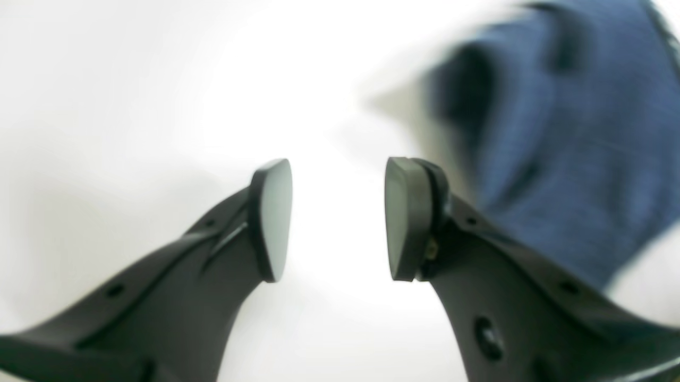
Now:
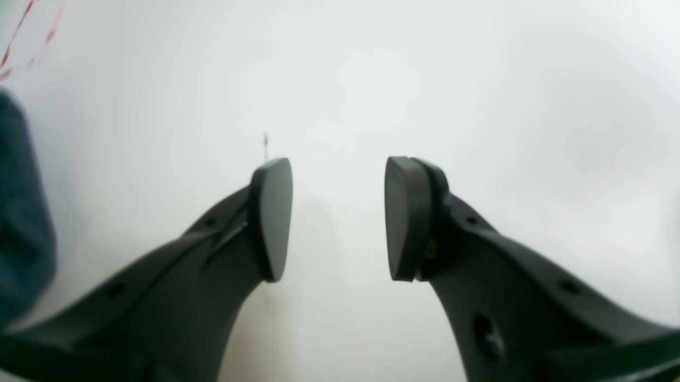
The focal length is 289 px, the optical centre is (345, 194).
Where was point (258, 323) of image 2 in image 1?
out of view
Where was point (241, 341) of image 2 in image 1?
out of view
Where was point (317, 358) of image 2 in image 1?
out of view
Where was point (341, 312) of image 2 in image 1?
out of view
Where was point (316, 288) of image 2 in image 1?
out of view
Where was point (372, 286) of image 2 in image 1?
out of view
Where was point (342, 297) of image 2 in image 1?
out of view
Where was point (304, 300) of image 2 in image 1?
out of view
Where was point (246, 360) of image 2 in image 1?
out of view
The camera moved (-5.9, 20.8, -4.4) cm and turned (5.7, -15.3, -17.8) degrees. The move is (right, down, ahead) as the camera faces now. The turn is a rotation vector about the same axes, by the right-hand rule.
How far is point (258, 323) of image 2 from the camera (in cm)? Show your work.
In image 1: out of view, so can't triangulate
Depth ≈ 16.8 cm
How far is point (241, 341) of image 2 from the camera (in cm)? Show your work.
In image 1: out of view, so can't triangulate
Depth ≈ 16.7 cm
